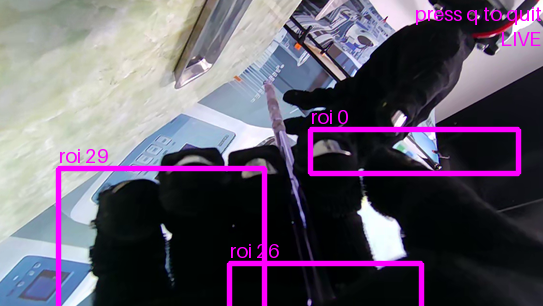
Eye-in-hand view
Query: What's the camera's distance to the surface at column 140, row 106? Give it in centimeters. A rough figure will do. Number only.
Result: 45
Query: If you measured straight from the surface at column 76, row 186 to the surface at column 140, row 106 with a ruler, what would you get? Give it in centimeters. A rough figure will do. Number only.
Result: 21
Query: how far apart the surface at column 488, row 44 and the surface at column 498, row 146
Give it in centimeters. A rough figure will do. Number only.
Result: 360
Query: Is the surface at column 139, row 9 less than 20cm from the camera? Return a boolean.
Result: false
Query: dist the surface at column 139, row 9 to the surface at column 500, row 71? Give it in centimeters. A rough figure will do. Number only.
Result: 369
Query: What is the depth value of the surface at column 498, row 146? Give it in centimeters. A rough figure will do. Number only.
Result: 293
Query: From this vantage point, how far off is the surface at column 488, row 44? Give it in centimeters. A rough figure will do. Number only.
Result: 22
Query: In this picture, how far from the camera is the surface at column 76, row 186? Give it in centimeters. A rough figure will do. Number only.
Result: 49
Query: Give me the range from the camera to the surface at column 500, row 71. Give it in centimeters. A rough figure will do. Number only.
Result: 278
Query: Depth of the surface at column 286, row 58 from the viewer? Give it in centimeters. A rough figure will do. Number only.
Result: 120
